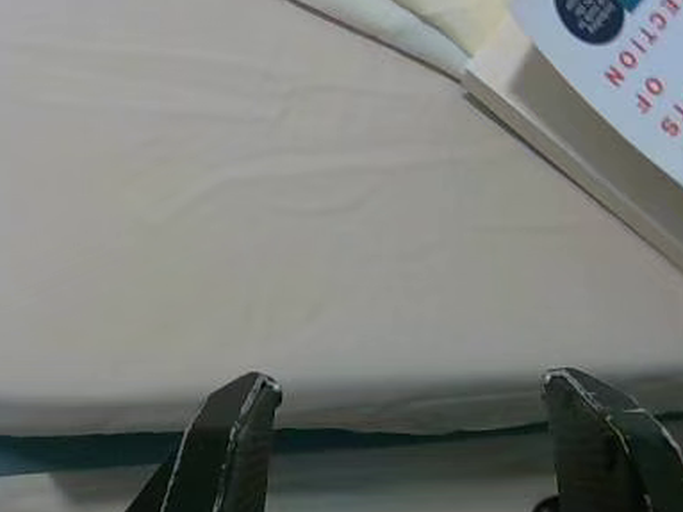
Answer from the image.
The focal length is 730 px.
For the spot at (427, 198) versus the spot at (644, 84), closer to the camera is the spot at (644, 84).
Relative to the camera, the spot at (380, 234) sits at a depth of 0.312m.
Relative to the camera, the spot at (641, 272) sits at a depth of 0.308m.
Comparing how far the spot at (236, 457) and the spot at (220, 173) are from the camera, the nearer is the spot at (236, 457).
